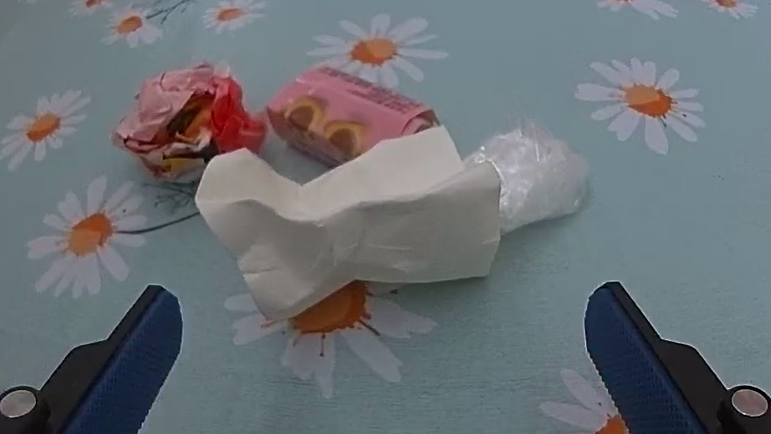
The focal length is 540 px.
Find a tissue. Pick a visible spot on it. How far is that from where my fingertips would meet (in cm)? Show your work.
Where the fingertips would meet: at (379, 293), depth ~ 12.9 cm
Tissue: at (361, 225), depth ~ 13.3 cm
Forward = object depth - fingertip depth = 13.3 - 12.9 = 0.4 cm
Right of the fingertips ~ -0.4 cm
Down from the fingertips ~ -1.6 cm
Distance = sqrt(forward**2 + right**2 + down**2) = sqrt(0.4**2 + (-0.4)**2 + (-1.6)**2) = 1.7 cm
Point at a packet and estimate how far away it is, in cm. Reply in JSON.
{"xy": [349, 114], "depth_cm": 18.7}
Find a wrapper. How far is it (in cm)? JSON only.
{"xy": [185, 121], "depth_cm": 19.2}
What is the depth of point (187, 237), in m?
0.192
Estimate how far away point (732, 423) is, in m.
0.062
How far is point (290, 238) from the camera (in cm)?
13.6
